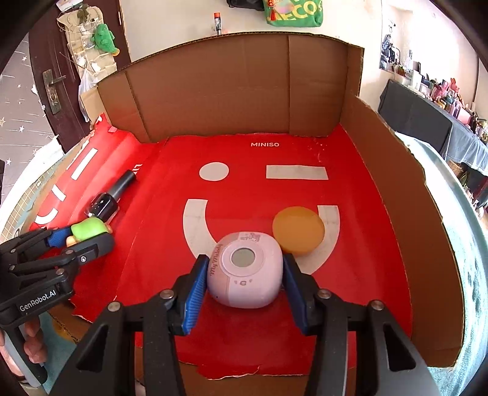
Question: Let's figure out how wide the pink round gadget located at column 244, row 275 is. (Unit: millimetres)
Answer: approx. 43 millimetres

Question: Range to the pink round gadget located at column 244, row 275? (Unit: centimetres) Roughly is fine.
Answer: approx. 10 centimetres

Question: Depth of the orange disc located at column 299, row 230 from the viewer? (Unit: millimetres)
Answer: approx. 123 millimetres

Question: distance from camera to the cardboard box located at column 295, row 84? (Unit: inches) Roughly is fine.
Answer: approx. 7 inches

